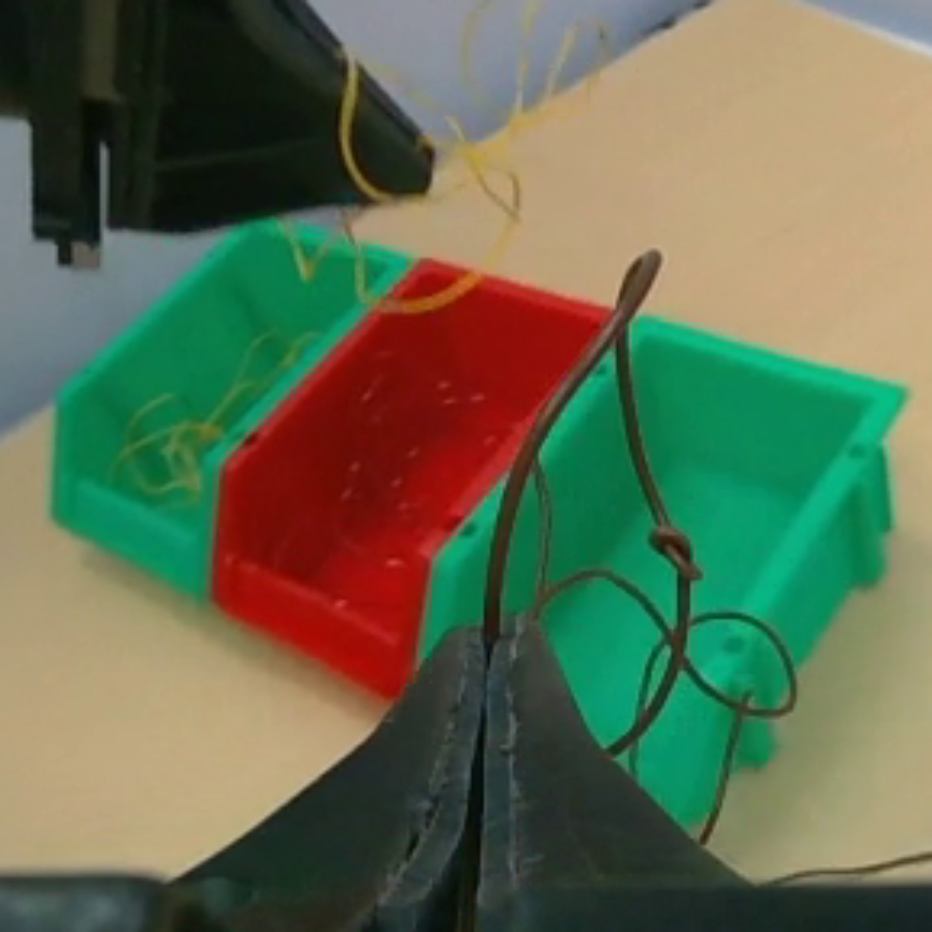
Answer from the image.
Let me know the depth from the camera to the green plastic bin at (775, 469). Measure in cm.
52.1 cm, roughly.
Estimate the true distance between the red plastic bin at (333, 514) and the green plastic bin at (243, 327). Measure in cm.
Just about 13.6 cm.
